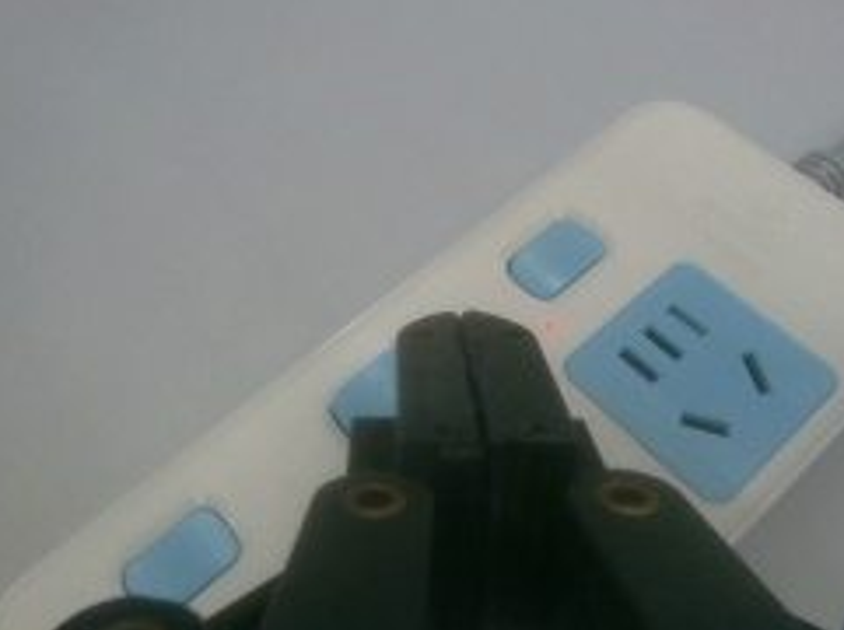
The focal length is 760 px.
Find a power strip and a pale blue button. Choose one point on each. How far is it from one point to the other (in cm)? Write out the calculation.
Power strip: at (723, 306), depth ≈ 13.5 cm
Pale blue button: at (558, 257), depth ≈ 14.2 cm
Offset in the image plane ≈ 2.9 cm
Depth offset = 14.2 − 13.5 = 0.7 cm
Distance = √(offset in the image plane² + depth offset²) = √(2.9² + 0.7²) = 3.0 cm
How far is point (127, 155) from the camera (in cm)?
19.5
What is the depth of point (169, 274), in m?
0.177
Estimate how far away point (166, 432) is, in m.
0.158
